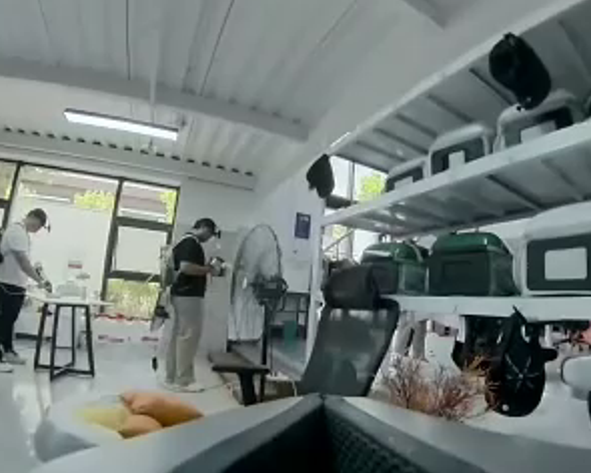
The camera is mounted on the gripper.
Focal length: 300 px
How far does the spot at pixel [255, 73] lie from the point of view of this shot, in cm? 257
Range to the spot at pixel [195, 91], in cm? 283
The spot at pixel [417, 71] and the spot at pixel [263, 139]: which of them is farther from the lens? spot at pixel [263, 139]
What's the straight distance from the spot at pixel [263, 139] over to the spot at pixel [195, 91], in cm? 109
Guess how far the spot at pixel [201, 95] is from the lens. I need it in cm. 289
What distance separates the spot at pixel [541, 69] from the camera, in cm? 63
